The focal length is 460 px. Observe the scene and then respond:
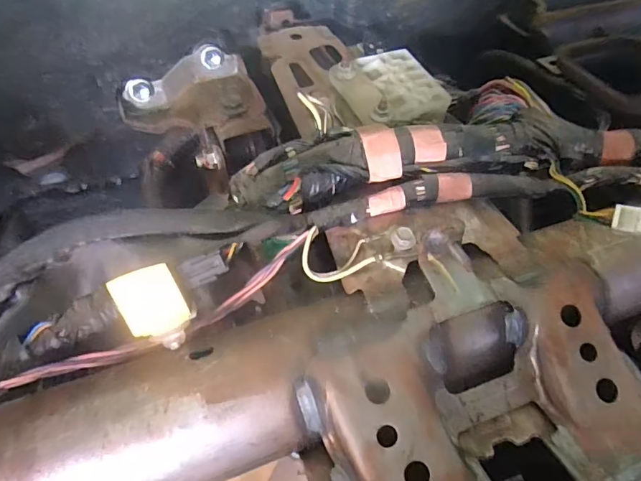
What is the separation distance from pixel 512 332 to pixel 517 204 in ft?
0.678

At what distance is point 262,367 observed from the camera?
0.220 meters

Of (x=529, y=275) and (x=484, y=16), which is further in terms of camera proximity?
(x=484, y=16)

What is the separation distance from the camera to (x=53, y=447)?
0.198 m

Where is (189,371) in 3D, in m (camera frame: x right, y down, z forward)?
(-0.060, 0.061, 0.217)

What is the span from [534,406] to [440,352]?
6.5cm

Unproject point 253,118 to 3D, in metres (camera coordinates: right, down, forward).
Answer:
(-0.048, -0.089, 0.339)

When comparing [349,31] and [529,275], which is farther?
[349,31]

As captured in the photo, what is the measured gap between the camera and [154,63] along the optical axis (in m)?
0.373

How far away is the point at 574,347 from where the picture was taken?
0.236 meters

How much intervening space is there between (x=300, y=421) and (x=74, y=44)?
288mm

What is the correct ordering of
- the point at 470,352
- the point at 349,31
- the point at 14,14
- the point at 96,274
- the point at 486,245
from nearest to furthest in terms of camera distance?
the point at 96,274 < the point at 470,352 < the point at 486,245 < the point at 14,14 < the point at 349,31

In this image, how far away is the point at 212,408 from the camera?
21.0 cm

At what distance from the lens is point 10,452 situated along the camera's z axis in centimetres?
19.7

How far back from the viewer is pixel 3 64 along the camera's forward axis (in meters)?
0.321

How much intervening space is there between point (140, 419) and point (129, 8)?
0.868 ft

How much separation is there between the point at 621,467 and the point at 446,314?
10.5cm

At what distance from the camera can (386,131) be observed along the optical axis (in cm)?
26.6

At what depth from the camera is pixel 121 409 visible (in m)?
0.208

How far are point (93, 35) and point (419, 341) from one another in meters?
0.293

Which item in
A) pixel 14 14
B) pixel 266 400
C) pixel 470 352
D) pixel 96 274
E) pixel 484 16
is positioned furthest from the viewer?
pixel 484 16

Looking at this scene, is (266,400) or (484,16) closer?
(266,400)

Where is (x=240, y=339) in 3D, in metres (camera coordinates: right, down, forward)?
(-0.040, 0.049, 0.231)
